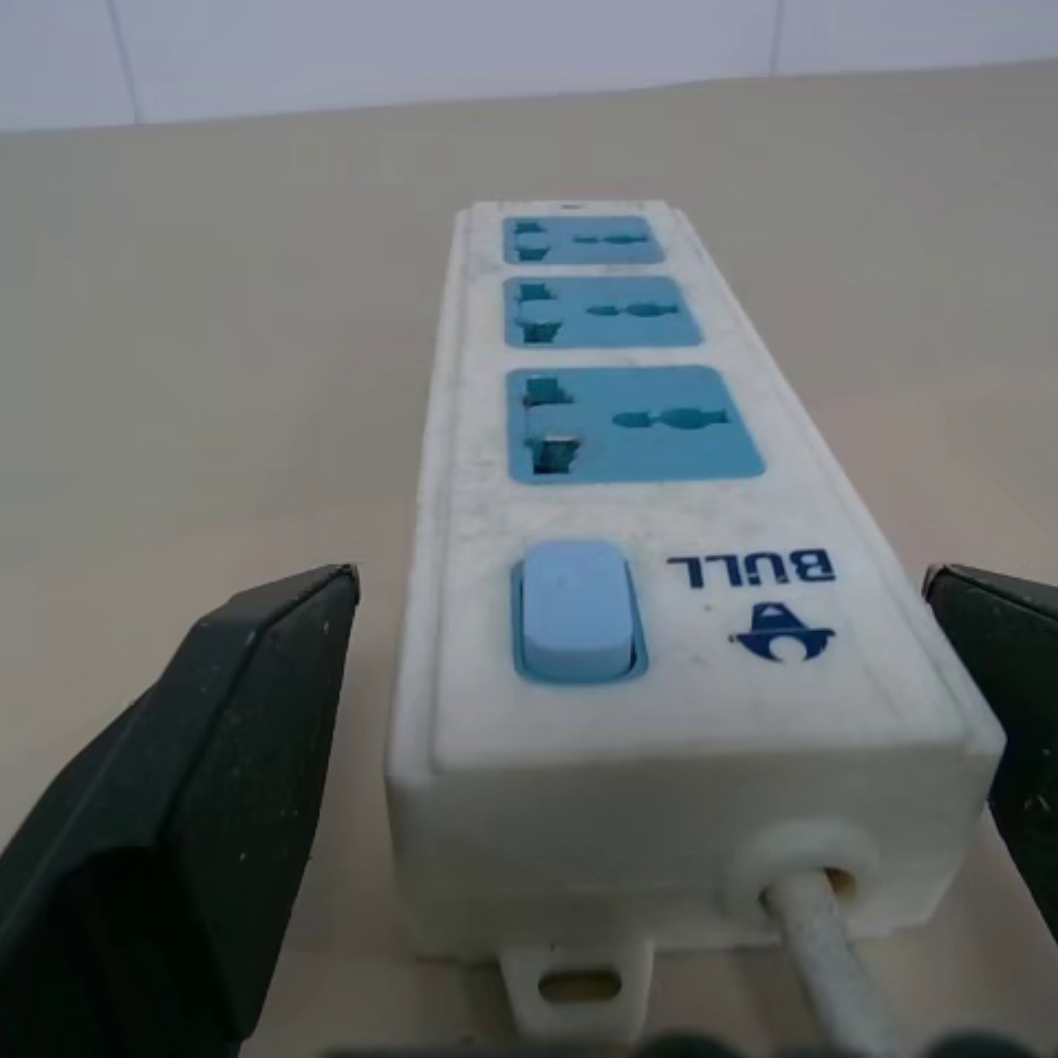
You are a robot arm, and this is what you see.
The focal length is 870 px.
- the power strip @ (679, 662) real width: 5.3 centimetres
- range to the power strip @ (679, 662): 8.1 centimetres
